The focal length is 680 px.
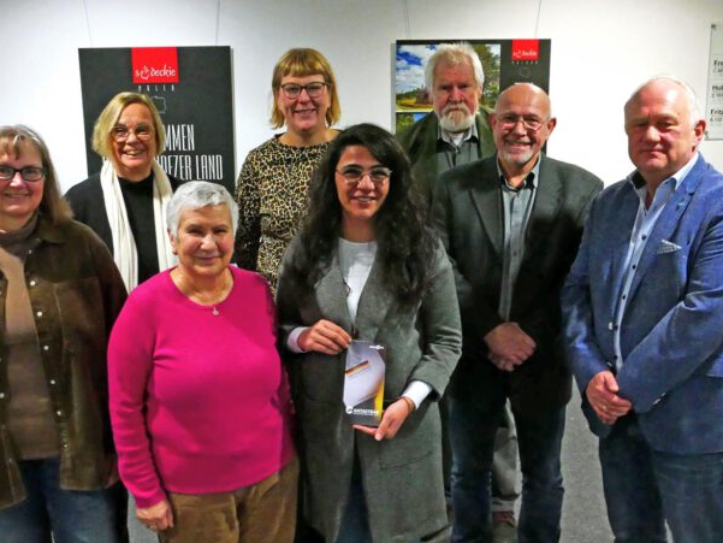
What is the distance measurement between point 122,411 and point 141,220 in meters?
0.83

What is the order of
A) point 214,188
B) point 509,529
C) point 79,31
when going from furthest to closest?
point 79,31
point 509,529
point 214,188

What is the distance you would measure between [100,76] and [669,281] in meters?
3.51

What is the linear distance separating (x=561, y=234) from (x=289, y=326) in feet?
2.83

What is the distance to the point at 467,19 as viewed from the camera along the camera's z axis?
4.11 metres

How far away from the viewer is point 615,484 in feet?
6.11

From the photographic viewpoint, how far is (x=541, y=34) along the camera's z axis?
164 inches

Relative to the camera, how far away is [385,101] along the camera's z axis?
4.19 m

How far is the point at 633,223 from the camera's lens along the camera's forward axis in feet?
5.68

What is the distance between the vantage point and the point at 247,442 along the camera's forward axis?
157cm

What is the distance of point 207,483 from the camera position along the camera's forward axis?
1568mm

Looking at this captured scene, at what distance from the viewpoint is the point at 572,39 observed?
4.19 meters

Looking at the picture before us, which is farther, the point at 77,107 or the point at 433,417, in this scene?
the point at 77,107

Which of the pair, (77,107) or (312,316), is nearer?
(312,316)

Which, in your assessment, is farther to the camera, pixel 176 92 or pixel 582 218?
pixel 176 92

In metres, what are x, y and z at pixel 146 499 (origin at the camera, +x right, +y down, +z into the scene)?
(-0.49, 0.52, 1.54)

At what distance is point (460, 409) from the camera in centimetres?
218

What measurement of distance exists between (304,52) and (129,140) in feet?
2.16

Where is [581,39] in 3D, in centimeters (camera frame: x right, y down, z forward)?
(133, -141, 419)

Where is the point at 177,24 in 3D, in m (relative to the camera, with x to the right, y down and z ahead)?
(-1.09, -1.46, 4.01)

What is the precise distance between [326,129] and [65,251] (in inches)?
42.8

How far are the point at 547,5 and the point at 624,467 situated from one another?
314cm

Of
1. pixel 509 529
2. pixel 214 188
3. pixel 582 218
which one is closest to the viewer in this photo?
pixel 214 188
